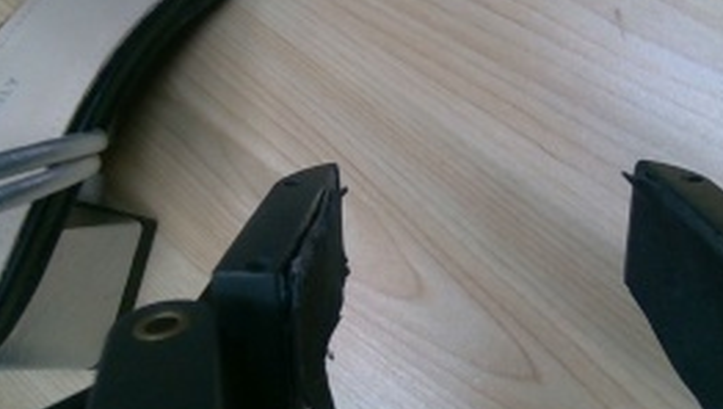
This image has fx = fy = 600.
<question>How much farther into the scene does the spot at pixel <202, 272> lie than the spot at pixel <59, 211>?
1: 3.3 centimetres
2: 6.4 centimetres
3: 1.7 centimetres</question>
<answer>1: 3.3 centimetres</answer>
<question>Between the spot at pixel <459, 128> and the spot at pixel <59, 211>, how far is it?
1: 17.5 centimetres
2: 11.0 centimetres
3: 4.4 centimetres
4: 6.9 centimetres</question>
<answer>2: 11.0 centimetres</answer>
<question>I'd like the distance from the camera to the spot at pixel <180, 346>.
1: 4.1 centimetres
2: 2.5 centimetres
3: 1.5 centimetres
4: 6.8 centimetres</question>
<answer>4: 6.8 centimetres</answer>
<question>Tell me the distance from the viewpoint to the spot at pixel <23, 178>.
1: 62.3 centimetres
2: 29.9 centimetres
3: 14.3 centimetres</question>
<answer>3: 14.3 centimetres</answer>
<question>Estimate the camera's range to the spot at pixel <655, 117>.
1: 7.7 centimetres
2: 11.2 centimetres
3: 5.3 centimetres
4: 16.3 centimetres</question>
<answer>4: 16.3 centimetres</answer>
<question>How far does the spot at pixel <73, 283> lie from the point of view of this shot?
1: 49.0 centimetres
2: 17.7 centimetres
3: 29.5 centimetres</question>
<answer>2: 17.7 centimetres</answer>
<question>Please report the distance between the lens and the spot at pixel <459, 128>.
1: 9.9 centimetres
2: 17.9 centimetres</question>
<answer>2: 17.9 centimetres</answer>
